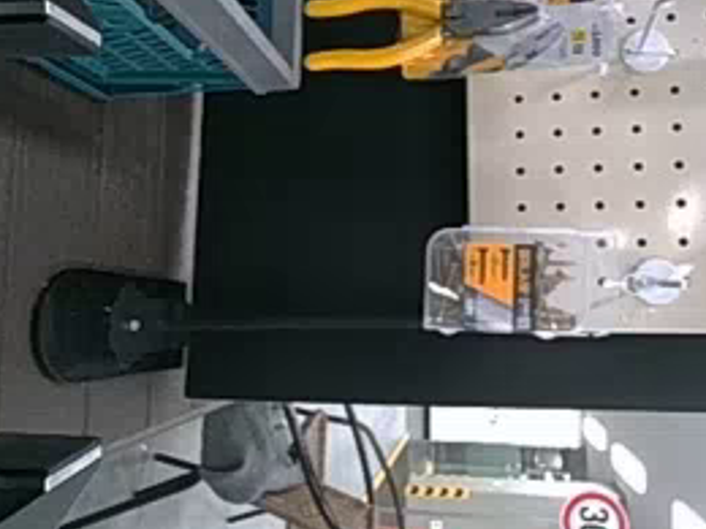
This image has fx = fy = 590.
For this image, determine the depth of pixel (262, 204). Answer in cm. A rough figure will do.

56

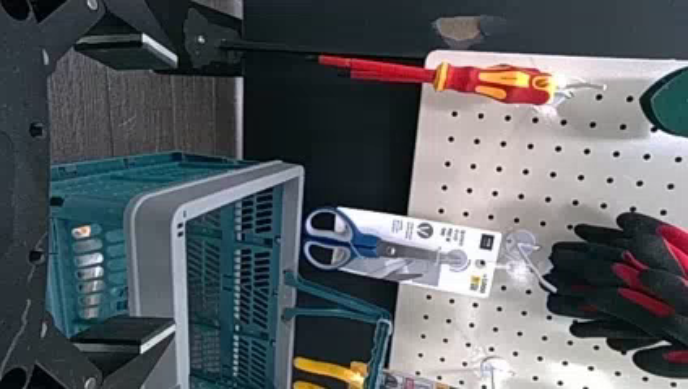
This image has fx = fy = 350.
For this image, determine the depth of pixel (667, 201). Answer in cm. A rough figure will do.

38

